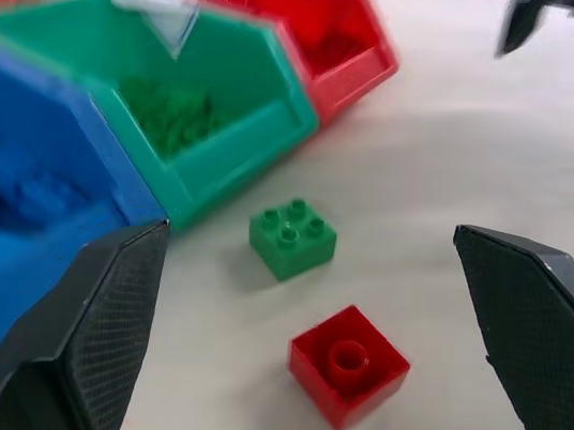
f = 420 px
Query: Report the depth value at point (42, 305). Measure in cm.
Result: Around 6.4 cm
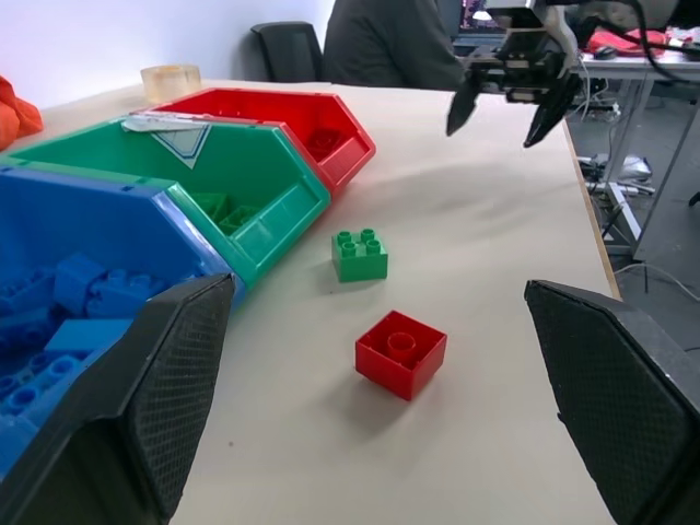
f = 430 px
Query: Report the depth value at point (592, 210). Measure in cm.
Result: Around 36.3 cm
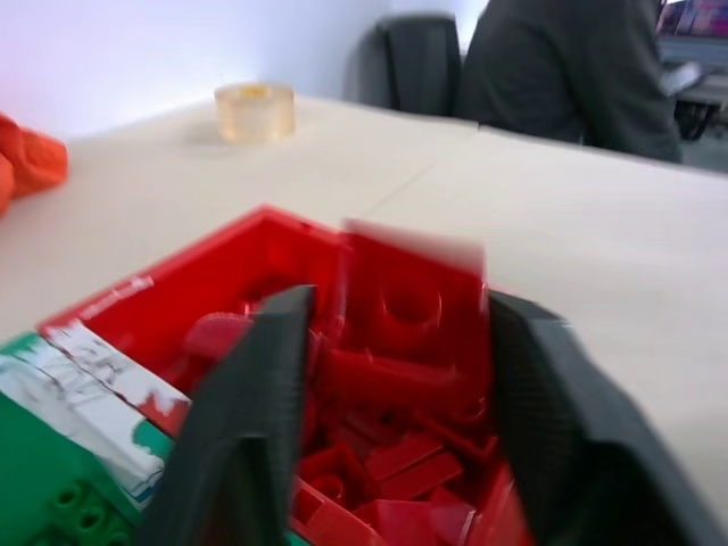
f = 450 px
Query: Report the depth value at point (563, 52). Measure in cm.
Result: Around 79.0 cm
